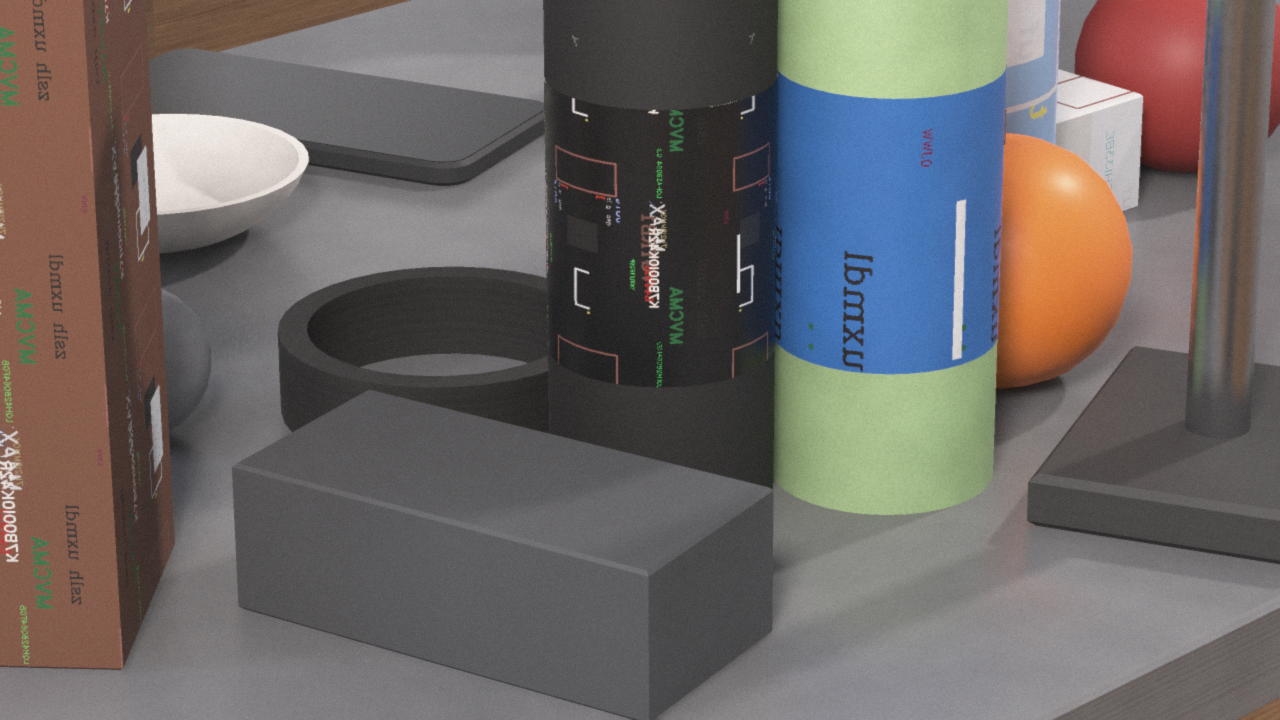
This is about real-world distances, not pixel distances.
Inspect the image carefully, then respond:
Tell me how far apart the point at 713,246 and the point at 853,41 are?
63mm

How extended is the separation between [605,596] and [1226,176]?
0.213 metres

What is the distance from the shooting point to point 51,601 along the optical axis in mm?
930

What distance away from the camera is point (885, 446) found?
39.85 inches

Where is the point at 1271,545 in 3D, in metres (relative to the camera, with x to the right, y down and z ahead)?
(0.161, 0.047, 0.987)

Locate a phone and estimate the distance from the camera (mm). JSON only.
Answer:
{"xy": [352, 114], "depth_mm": 1305}

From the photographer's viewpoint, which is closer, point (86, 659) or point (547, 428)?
point (86, 659)

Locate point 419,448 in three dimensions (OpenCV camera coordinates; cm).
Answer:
(-5.5, 2.2, 96.2)

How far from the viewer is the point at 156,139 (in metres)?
1.257

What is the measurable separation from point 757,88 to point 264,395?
196mm

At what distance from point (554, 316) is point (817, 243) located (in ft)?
0.234

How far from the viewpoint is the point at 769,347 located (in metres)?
1.014

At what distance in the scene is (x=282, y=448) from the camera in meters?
0.962

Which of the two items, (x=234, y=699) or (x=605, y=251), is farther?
(x=605, y=251)

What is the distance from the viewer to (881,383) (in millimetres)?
1006

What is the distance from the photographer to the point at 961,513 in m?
1.020

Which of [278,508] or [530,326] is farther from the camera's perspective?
[530,326]

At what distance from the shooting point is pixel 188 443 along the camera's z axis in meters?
1.066
